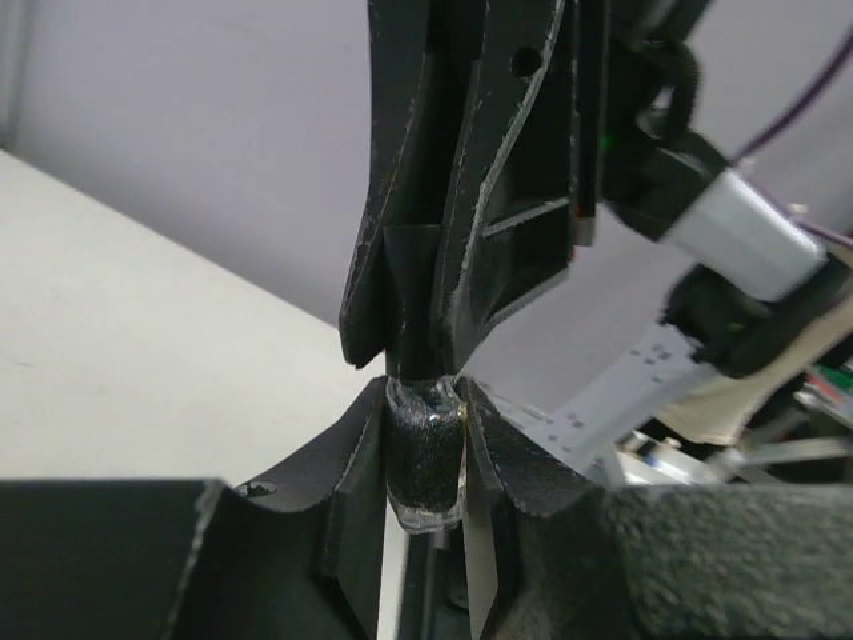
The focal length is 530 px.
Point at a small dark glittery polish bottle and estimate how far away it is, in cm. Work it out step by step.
Pixel: (424, 460)
Endpoints: (424, 227), (424, 532)
Size in pixels = 532 - 227 = 305 px
Actual size: about 7.4 cm
Depth = focal length * actual size / size in pixels = 530 * 7.4 / 305 = 12.9 cm
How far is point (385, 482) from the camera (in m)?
0.128
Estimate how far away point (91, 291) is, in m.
0.589
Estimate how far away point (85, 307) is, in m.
0.570
